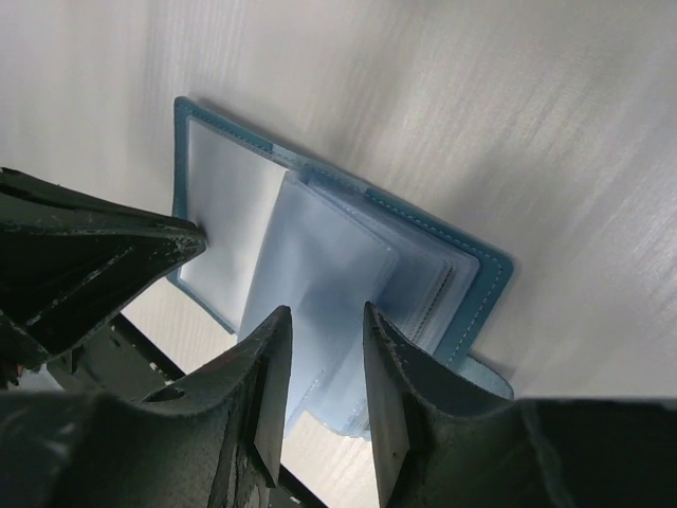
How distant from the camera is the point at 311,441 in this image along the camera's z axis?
0.212 m

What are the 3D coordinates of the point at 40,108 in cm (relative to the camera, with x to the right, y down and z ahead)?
(-19.1, -9.6, 26.3)

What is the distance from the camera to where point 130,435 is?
0.036m

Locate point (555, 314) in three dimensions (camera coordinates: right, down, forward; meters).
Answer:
(0.069, 0.018, 0.131)

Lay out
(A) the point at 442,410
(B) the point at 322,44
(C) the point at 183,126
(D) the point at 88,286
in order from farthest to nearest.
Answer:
(C) the point at 183,126 > (D) the point at 88,286 > (B) the point at 322,44 > (A) the point at 442,410

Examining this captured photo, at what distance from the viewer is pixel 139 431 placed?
0.038 meters

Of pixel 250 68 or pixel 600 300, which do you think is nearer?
pixel 600 300

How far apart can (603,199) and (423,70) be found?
66mm

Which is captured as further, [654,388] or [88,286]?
[88,286]

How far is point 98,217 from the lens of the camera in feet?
0.539

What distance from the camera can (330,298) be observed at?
162 mm

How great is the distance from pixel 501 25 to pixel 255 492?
5.23 inches

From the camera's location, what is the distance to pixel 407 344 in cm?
10.5

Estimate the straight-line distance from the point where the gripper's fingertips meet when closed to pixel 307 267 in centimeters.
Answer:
2.5

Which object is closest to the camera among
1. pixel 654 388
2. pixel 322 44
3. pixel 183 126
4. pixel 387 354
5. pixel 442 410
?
pixel 442 410

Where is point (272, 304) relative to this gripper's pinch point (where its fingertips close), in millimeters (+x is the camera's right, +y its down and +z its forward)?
(-25, 0, 34)

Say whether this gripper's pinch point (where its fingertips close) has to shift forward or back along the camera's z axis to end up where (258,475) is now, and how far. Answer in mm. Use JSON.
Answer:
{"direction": "back", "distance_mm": 68}

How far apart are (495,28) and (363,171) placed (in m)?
0.061

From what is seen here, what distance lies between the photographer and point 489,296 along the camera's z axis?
0.459ft

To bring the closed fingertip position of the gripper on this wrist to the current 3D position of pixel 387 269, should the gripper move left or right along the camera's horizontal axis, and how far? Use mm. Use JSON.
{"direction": "right", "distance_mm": 21}

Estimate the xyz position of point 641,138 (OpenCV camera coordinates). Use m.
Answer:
(0.079, -0.031, 0.107)

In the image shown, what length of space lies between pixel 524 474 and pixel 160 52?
219mm

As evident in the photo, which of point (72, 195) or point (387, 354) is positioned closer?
point (387, 354)

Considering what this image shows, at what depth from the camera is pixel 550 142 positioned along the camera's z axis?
118 millimetres

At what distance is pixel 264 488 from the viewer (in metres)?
0.089

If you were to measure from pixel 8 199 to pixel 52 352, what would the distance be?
0.065 metres

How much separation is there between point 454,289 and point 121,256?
5.34 inches
